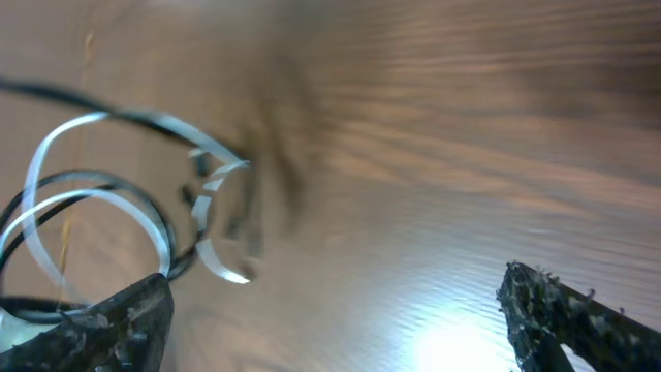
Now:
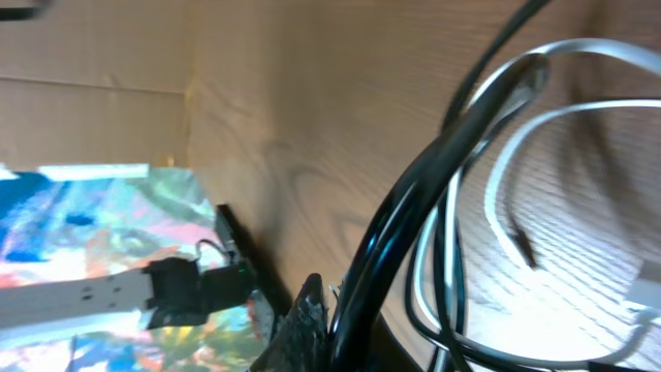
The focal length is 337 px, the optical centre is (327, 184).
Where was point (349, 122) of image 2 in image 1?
[239, 265]
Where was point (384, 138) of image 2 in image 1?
[272, 281]
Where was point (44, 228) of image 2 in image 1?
out of view
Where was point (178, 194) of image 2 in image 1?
hidden
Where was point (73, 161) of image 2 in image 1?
out of view
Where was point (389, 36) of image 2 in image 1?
[266, 193]
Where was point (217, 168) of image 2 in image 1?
hidden
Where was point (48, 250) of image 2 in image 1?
out of view
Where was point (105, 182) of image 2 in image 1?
out of view
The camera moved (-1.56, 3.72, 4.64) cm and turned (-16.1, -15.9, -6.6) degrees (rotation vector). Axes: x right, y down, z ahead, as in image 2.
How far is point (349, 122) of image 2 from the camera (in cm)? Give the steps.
In image 1: (239, 265)
Lens distortion: small
Without the rotation = (239, 265) rotated by (16.1, 15.9, 6.6) degrees = (333, 163)
Shift in y = 163 − 122 = 41 px
Pixels from centre = 163 − 184 = -21 px
Depth = (focal length × move down − pixels from centre × move ahead) ÷ shift = (337 × 3.72 − (-21) × 4.64) ÷ 41 = (1253.64 − (-97.44)) ÷ 41 = 1351.08 ÷ 41 = 33.0 cm
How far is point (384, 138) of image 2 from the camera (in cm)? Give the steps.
In image 1: (272, 281)
Lens distortion: small
Without the rotation = (272, 281) rotated by (16.1, 15.9, 6.6) degrees = (362, 182)
Shift in y = 182 − 138 = 44 px
Pixels from centre = 182 − 184 = -2 px
Depth = (focal length × move down − pixels from centre × move ahead) ÷ shift = (337 × 3.72 − (-2) × 4.64) ÷ 44 = (1253.64 − (-9.28)) ÷ 44 = 1262.92 ÷ 44 = 28.7 cm
